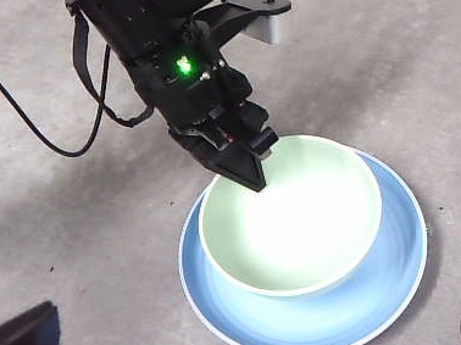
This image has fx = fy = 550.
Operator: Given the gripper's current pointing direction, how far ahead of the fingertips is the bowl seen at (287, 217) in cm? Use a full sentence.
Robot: The forward distance from the fingertips along the gripper's pointing direction to the bowl seen at (287, 217) is 31.1 centimeters.
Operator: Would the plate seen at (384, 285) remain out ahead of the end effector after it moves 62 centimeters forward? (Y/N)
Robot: N
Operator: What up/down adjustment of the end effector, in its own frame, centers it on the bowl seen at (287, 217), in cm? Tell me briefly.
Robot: It's 11.8 centimeters down in the gripper's frame.
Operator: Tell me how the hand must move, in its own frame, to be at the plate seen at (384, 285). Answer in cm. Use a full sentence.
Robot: The gripper should go 9.7 centimeters to the right, 15.5 centimeters down and 26.5 centimeters forward.
